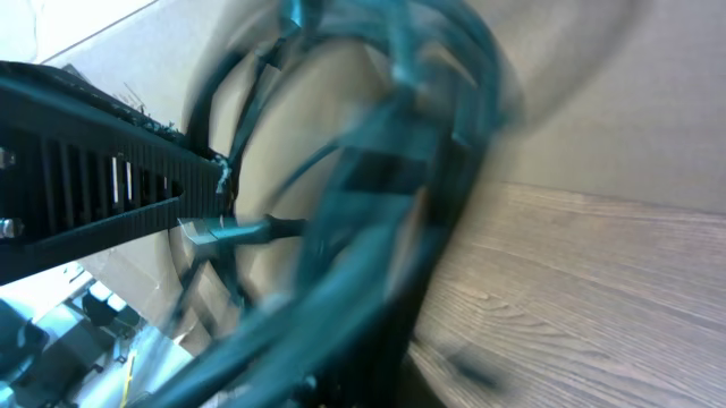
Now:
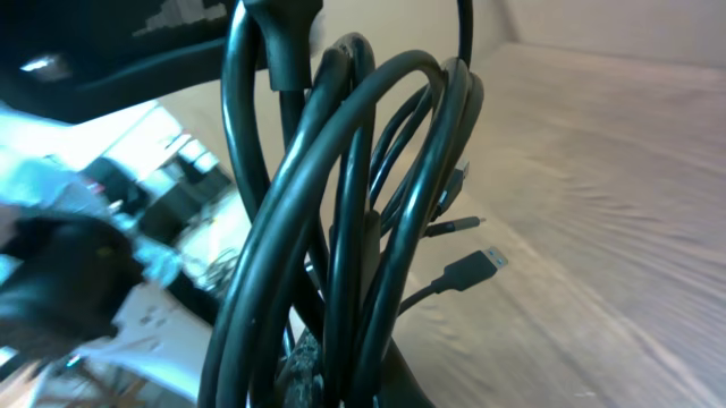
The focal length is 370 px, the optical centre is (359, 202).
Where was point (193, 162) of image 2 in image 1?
[105, 301]
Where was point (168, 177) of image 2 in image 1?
[72, 312]
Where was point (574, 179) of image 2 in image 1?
[492, 300]
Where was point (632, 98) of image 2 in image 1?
[526, 220]
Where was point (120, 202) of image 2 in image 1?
[2, 350]
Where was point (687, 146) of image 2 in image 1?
[577, 264]
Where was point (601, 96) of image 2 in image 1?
[502, 219]
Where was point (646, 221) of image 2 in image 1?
[560, 339]
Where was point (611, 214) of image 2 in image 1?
[530, 334]
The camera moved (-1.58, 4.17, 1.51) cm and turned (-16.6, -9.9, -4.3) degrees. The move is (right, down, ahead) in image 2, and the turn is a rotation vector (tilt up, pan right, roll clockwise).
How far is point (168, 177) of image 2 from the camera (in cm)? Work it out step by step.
Same point in image 1: (72, 312)
Lens distortion: small
Without the rotation = (72, 312) rotated by (16.6, 9.9, 4.3) degrees = (168, 180)
Shift in y = 180 − 177 = 3 px, too small to triangulate
Depth by eye ≈ 373.7 cm
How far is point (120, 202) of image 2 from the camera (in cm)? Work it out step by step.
Same point in image 1: (2, 350)
Lens distortion: small
Without the rotation = (2, 350) rotated by (16.6, 9.9, 4.3) degrees = (119, 205)
Shift in y = 205 − 202 = 3 px, too small to triangulate
Depth by eye ≈ 351.3 cm
